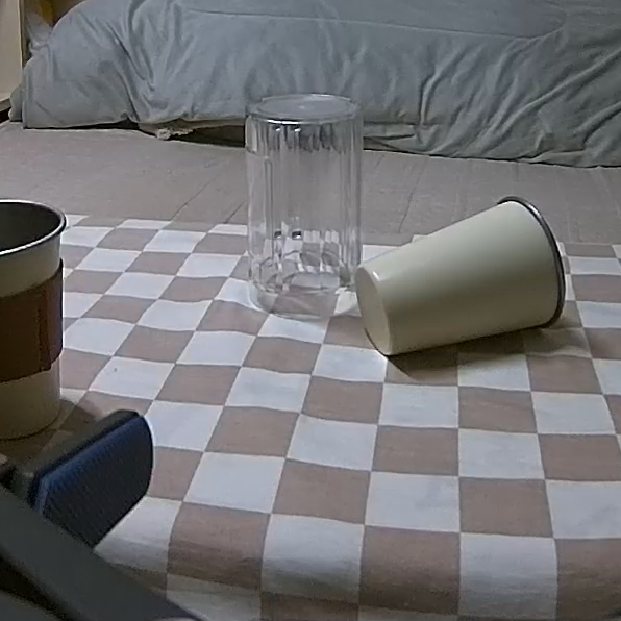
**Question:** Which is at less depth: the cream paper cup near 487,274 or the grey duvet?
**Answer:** cream paper cup

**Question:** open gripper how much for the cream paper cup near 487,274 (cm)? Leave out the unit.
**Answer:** 6.6

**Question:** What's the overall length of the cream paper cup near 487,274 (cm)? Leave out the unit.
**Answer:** 11.9

